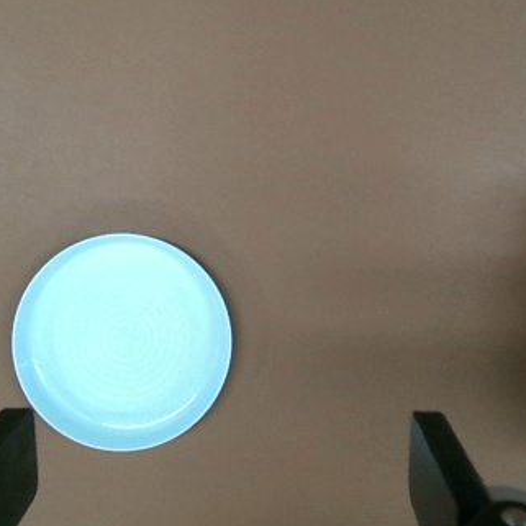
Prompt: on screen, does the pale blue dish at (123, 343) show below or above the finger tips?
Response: above

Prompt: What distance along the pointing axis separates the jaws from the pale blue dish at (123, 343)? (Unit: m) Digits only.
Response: 0.382

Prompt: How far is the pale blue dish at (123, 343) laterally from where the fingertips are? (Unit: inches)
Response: 4.4 left

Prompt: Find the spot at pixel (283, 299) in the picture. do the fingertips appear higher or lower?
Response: lower

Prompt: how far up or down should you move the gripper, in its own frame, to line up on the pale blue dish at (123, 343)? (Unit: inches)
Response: 3.6 down

